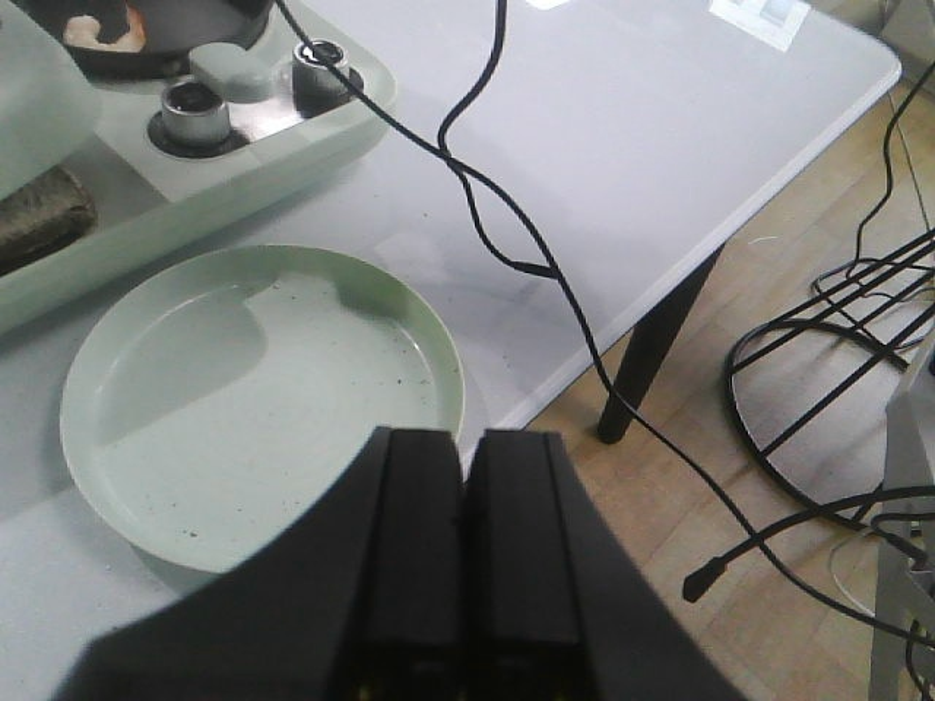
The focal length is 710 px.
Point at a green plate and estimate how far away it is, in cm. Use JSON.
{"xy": [235, 380], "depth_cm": 36.5}
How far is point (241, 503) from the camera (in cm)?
32.6
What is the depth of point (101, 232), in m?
0.341
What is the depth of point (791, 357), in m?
1.544
